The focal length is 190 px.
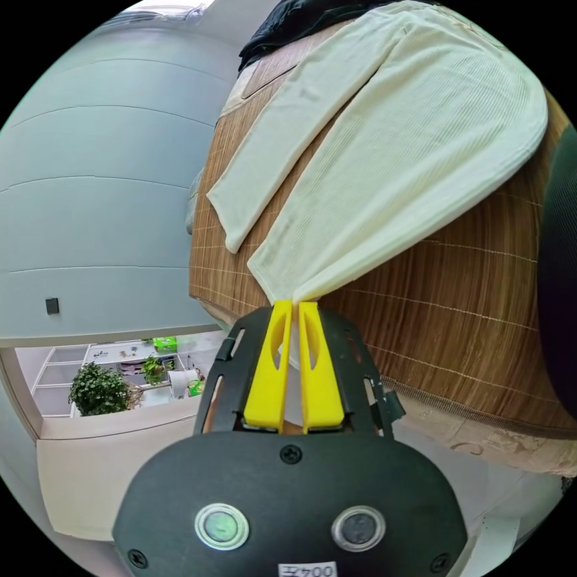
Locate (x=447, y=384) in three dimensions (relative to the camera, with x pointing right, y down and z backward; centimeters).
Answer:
(18.2, 10.5, -15.1)

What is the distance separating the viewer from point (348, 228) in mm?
243

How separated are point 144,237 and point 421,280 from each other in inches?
52.45

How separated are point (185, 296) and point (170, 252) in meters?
0.31

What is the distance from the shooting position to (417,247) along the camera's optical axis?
0.18 meters

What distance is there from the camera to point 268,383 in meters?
0.07

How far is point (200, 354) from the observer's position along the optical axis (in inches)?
102.37

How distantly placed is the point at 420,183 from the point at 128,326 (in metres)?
1.45

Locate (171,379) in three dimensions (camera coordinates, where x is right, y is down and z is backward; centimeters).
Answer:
(-152.2, 113.2, -198.0)

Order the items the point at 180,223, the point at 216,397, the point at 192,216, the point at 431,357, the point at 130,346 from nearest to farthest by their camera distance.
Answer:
the point at 216,397 → the point at 431,357 → the point at 192,216 → the point at 180,223 → the point at 130,346

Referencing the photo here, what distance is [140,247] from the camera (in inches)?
37.43

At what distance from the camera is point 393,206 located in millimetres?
200

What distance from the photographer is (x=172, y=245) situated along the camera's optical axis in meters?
1.09

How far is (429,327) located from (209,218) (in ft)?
2.04

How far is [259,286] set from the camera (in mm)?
382

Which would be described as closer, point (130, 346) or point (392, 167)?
point (392, 167)

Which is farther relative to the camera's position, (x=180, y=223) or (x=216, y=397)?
(x=180, y=223)

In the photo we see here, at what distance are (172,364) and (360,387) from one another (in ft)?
12.56

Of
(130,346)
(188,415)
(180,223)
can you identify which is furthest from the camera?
(130,346)

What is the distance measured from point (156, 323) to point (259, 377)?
1352 millimetres

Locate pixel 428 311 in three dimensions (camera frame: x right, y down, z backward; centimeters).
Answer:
(15.6, 2.3, -17.7)

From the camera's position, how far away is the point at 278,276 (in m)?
0.34

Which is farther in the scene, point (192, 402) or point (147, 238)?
point (192, 402)
